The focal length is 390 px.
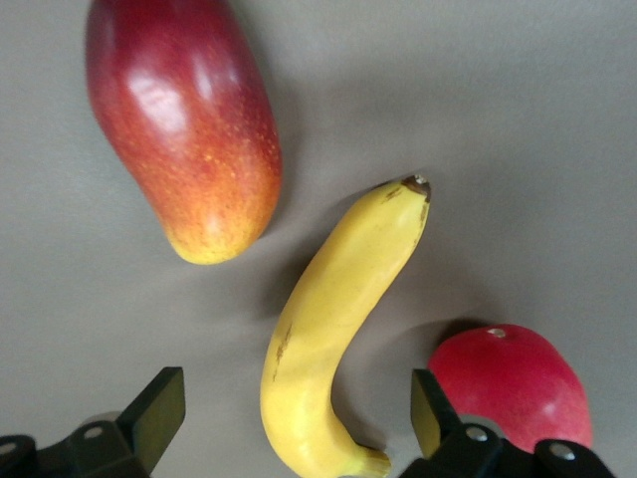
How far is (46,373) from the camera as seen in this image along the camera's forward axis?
0.238m

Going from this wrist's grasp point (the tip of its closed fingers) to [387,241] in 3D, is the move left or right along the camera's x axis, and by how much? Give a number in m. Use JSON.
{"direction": "right", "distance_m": 0.040}

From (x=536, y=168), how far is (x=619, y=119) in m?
0.043

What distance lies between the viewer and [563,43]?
0.176m

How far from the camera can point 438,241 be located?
0.207m

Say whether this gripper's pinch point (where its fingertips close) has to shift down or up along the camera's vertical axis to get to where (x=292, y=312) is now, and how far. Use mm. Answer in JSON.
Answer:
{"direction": "up", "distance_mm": 29}

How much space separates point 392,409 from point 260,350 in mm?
93

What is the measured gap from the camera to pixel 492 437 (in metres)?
0.103

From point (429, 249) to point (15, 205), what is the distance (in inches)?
8.78

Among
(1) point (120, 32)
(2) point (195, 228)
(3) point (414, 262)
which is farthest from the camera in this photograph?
(3) point (414, 262)

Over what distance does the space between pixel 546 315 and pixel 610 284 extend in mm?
38

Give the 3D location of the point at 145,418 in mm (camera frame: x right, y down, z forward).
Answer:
(-54, 54, 118)

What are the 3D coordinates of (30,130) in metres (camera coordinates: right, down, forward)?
(-0.146, -0.056, 0.192)

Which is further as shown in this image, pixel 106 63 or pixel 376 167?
pixel 376 167

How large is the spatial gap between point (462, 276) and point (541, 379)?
0.213 feet

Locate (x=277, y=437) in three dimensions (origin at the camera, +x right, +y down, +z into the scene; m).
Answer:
(-0.024, 0.103, 0.204)

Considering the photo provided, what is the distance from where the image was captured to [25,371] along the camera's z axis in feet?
0.779

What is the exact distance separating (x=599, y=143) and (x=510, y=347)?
0.364 ft

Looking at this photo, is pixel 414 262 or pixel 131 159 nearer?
pixel 131 159

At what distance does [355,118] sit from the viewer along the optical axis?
18.8 cm

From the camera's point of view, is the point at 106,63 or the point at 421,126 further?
the point at 421,126

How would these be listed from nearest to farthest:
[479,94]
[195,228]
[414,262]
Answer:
1. [195,228]
2. [479,94]
3. [414,262]

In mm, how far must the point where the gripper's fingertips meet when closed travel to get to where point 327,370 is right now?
31

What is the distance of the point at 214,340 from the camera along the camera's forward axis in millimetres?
229

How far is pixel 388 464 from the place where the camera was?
0.246 metres

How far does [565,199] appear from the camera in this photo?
200 millimetres

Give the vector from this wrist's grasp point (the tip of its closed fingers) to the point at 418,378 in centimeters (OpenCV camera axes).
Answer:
(4.6, -1.3, -2.3)
